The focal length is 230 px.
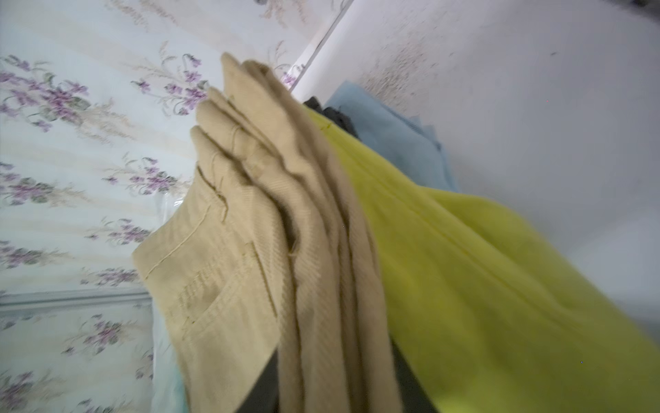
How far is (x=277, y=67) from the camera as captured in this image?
1.475ft

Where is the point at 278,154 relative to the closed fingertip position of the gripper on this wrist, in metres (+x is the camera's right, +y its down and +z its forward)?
(-0.029, -0.075, 0.027)

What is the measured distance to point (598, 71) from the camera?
168 millimetres

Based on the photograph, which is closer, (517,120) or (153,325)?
(517,120)

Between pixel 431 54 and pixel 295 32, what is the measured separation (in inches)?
10.66

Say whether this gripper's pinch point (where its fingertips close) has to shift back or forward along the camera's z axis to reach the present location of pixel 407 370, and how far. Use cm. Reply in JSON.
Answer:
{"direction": "back", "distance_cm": 2.5}

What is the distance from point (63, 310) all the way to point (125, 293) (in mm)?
141

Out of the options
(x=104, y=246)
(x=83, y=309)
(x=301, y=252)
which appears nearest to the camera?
(x=301, y=252)

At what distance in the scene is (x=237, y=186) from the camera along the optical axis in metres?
0.137

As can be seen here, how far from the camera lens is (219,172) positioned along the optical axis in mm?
155

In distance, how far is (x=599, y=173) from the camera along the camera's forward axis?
16.0cm

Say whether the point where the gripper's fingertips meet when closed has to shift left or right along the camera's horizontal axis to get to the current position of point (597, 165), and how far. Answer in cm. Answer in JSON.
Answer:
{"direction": "right", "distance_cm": 18.4}

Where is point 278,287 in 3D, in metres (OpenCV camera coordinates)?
(-0.020, 0.030, 0.089)

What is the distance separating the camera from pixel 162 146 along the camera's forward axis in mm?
486

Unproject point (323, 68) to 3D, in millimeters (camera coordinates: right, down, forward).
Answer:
(-14, -209, 381)

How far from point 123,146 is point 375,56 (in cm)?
50.3

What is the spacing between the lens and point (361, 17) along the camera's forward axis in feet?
1.123

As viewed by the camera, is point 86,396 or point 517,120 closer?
point 517,120

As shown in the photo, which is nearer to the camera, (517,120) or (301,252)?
(301,252)

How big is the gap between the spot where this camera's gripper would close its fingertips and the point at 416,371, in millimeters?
44

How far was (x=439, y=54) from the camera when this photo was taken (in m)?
0.252

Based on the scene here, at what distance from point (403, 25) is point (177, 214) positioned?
32.9 cm

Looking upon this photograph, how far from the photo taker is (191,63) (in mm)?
398

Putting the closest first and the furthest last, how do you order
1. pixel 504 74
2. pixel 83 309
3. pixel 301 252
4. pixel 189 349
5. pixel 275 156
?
1. pixel 301 252
2. pixel 275 156
3. pixel 189 349
4. pixel 504 74
5. pixel 83 309

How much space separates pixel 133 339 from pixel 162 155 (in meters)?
0.655

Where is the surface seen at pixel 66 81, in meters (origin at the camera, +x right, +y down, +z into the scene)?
(-0.415, -0.180, 0.360)
